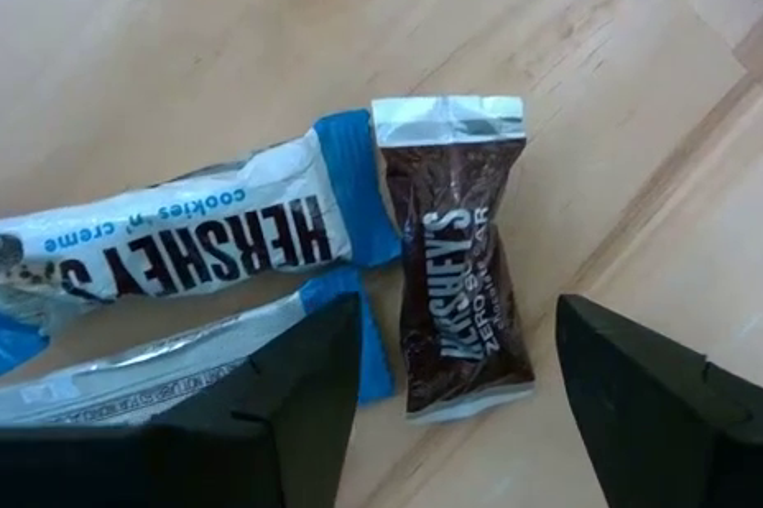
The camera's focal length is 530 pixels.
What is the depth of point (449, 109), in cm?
10.3
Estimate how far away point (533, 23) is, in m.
0.120
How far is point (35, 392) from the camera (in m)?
0.108
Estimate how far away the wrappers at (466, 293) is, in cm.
11.4
